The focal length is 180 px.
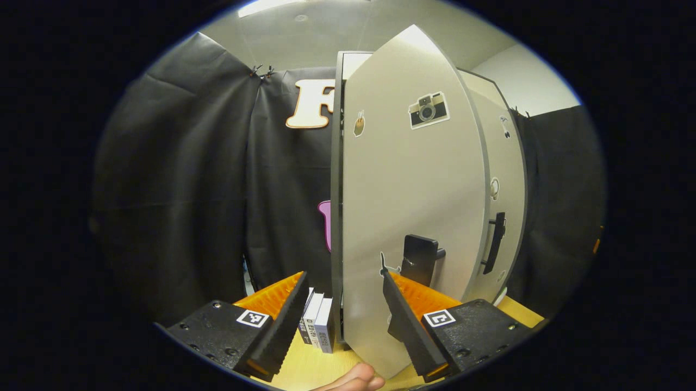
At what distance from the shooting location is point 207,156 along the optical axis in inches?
17.29

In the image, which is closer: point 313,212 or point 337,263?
point 337,263

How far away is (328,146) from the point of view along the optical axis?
2.271 feet

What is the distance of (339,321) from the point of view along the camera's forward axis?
35.5 centimetres

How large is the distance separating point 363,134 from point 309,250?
63.1 centimetres

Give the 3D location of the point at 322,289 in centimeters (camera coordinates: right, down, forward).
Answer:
(-12.2, 51.2, 74.4)

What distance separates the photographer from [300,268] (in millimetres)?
740

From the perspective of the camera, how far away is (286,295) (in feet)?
0.312

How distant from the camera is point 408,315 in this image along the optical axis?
0.225 ft

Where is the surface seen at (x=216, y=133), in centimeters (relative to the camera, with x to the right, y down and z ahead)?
(-48.2, -27.0, 46.6)

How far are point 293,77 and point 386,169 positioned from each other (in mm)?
860

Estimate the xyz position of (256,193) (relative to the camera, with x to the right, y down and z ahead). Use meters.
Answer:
(-0.388, -0.022, 0.679)

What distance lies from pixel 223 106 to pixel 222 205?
1.468ft

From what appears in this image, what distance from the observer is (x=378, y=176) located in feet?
0.804

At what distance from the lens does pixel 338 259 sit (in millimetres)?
338

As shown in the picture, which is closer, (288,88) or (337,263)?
(337,263)

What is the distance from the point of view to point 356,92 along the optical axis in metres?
0.295

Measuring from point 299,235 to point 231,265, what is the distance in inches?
13.43

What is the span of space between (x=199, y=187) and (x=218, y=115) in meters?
0.316

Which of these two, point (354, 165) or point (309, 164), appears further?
point (309, 164)

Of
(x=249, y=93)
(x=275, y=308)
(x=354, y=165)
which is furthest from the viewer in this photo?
(x=249, y=93)

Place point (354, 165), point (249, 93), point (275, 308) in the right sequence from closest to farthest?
point (275, 308), point (354, 165), point (249, 93)

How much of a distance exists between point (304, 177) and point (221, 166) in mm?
351
